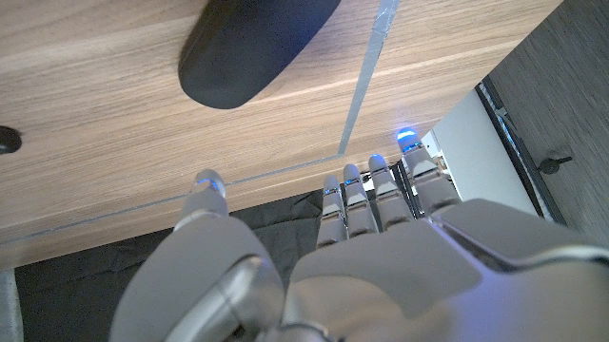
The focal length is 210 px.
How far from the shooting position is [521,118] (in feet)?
4.59

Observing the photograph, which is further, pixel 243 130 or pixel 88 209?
pixel 88 209

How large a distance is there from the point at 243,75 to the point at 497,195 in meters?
1.95

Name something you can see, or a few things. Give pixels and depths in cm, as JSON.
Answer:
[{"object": "dark case", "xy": [254, 47], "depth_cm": 16.0}]

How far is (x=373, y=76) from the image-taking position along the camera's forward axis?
0.27m

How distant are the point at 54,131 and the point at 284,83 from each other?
248 mm

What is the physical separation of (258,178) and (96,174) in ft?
0.89

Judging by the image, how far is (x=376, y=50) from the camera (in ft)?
0.75

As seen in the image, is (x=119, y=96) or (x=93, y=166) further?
(x=93, y=166)

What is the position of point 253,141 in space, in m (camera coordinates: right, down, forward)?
(-0.083, -0.060, 0.339)

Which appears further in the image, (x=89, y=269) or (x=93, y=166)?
(x=89, y=269)

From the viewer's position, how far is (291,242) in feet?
2.68

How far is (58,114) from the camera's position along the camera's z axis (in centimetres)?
20.6

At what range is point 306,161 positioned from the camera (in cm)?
47.4

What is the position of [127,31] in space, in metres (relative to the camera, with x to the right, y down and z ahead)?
(-0.132, -0.102, 0.156)

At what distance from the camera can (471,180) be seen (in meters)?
1.54

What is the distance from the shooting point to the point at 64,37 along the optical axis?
0.490ft

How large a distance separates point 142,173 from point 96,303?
823 mm
